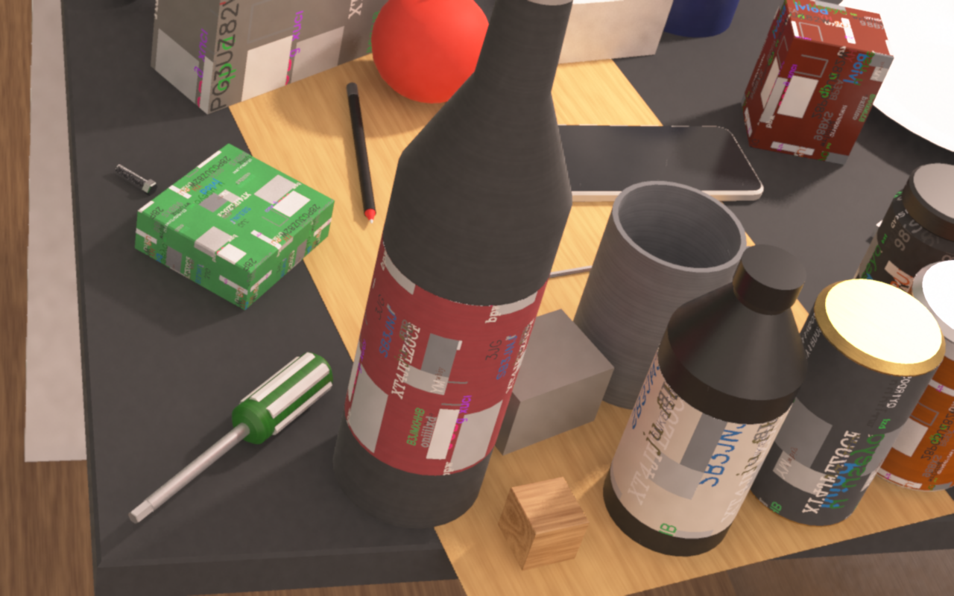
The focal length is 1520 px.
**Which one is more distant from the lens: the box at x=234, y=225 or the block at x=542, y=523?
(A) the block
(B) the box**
B

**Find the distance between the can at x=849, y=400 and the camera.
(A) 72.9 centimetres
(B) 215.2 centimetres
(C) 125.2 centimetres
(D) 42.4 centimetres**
A

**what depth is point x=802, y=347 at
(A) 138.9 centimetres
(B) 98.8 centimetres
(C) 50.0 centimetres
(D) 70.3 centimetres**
D

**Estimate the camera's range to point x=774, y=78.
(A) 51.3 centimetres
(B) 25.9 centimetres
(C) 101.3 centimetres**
C

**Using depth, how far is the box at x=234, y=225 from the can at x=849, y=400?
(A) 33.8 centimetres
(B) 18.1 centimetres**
A

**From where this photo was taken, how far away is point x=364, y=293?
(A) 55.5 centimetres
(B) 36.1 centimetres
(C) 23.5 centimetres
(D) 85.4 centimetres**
D

